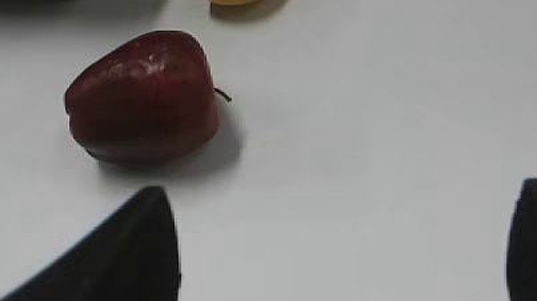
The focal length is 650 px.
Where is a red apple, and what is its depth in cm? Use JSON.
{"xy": [143, 107], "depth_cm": 34.1}
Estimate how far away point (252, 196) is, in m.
0.374
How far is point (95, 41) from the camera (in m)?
0.437
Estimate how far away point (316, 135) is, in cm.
40.3
